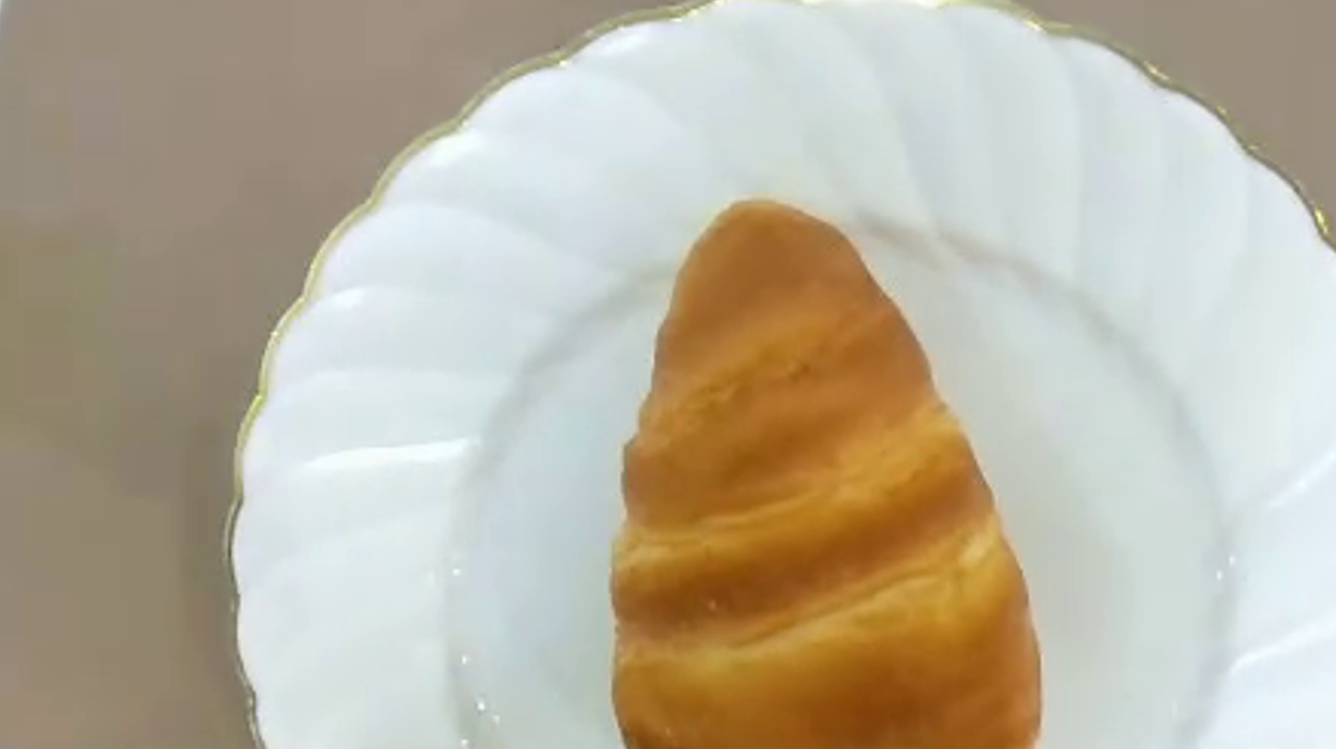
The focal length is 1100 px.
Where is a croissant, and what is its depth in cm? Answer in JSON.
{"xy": [826, 656], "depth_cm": 15.2}
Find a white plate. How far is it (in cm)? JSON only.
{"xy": [1164, 366], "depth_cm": 17.9}
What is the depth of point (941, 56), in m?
0.161
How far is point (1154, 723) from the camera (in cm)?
20.0
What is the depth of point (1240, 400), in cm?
17.9
